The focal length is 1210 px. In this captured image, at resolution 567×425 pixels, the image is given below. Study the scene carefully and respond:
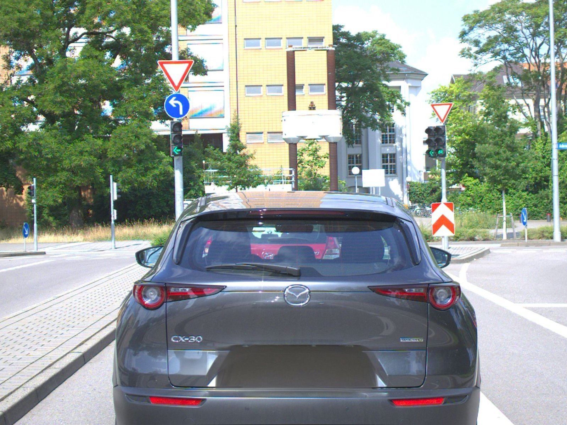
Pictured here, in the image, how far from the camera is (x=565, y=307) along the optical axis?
55.2ft

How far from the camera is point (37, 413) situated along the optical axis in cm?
843

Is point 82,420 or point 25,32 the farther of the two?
point 25,32

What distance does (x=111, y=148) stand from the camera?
65.8 metres

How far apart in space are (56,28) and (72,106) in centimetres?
421

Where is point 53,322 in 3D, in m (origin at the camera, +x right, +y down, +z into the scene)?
(-2.54, 1.20, 13.41)

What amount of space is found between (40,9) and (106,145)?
801 centimetres

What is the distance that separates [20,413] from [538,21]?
7552 centimetres

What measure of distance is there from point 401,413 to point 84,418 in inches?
142

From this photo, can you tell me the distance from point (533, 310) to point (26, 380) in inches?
347

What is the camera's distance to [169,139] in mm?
77694

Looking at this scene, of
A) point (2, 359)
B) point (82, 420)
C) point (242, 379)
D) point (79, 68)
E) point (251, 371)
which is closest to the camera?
point (242, 379)

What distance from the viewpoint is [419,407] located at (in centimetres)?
535

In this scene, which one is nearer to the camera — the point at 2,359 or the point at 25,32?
the point at 2,359

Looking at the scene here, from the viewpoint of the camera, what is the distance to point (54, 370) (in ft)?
32.1

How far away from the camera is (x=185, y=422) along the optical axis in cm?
538

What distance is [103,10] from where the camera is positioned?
2596 inches

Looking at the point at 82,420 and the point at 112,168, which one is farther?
the point at 112,168

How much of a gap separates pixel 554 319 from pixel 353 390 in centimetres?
1001

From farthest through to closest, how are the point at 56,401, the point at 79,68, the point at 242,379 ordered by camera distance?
the point at 79,68 > the point at 56,401 > the point at 242,379

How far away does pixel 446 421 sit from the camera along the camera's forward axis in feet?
17.6

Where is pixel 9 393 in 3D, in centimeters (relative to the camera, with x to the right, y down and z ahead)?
(-195, 128, 864)

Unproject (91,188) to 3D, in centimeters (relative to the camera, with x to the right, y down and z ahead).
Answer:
(-1134, -143, 7182)
